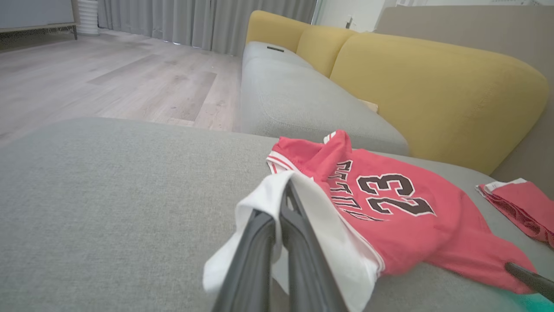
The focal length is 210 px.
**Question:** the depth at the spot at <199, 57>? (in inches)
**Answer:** 104.1in.

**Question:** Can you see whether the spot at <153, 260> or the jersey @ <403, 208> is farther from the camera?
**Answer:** The jersey @ <403, 208>.

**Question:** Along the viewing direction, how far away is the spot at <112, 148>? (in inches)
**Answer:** 11.0in.

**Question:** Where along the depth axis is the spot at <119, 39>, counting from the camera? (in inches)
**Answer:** 98.1in.

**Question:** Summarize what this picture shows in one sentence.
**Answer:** A gripper holds white fabric beside a red number 23 jersey on a grey sofa with yellow back cushions, in a room with a pale wood-look floor and grey curtains.

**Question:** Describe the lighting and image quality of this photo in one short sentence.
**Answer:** The scene is brightly and evenly lit, with a slightly hazy, washed-out look.

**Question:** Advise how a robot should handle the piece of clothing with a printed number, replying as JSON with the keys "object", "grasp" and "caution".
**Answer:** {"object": "red jersey", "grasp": "pinch a fold or edge of the fabric", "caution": "move slowly so the cloth does not snag, stretch or bunch up"}

